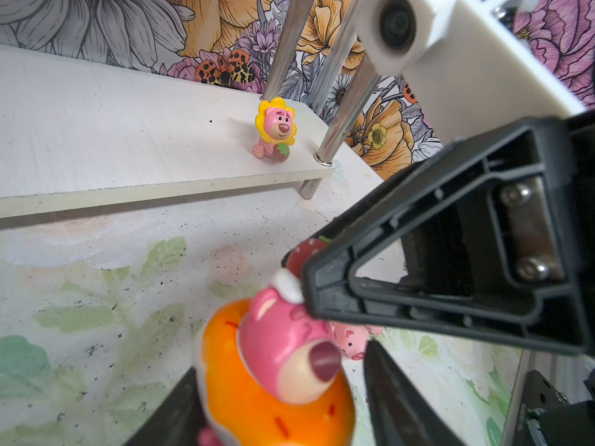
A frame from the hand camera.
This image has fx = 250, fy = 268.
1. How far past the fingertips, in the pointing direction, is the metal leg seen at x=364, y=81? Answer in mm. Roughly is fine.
277 mm
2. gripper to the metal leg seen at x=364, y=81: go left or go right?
right
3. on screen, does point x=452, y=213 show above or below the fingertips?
above
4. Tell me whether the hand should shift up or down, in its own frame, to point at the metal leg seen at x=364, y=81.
up
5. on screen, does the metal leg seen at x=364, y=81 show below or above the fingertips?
above
